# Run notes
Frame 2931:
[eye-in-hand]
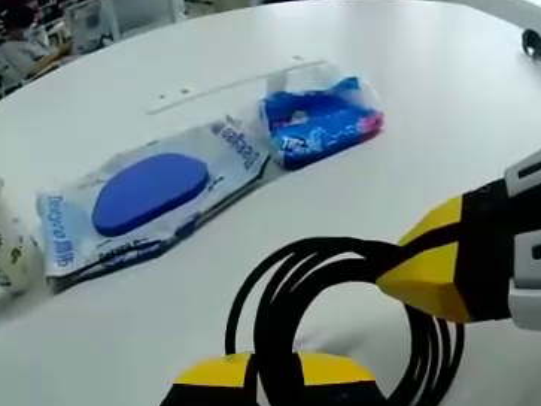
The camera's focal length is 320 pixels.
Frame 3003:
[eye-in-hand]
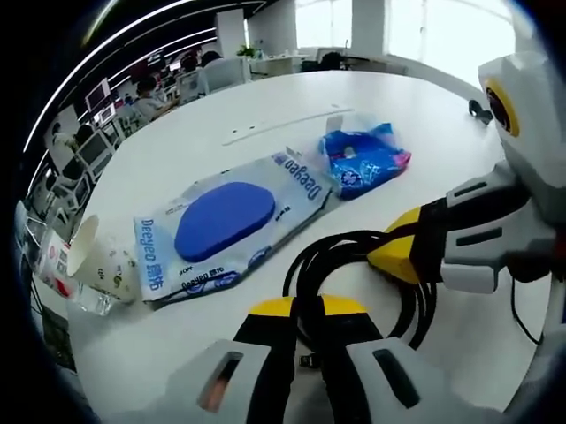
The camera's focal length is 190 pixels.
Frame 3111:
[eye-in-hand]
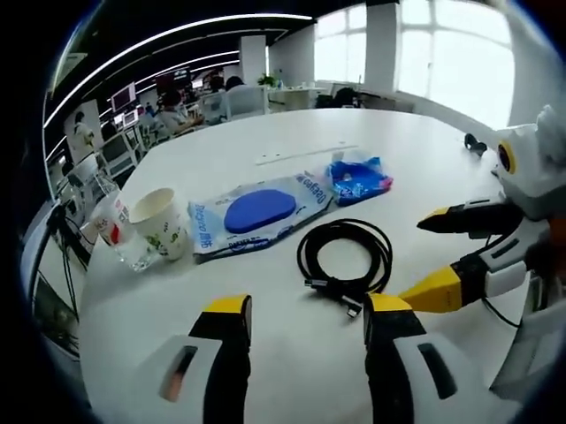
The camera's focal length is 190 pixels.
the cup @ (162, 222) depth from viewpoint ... 17cm
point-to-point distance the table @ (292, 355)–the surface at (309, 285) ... 7cm
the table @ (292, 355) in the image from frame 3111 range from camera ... 14cm
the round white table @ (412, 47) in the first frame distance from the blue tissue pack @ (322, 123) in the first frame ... 43cm
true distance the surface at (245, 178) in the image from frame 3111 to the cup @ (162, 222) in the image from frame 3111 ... 21cm
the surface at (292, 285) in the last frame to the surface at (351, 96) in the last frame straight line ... 268cm
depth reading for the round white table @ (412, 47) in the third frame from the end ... 56cm
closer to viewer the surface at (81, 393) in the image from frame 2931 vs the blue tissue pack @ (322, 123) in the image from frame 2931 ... the surface at (81, 393) in the image from frame 2931
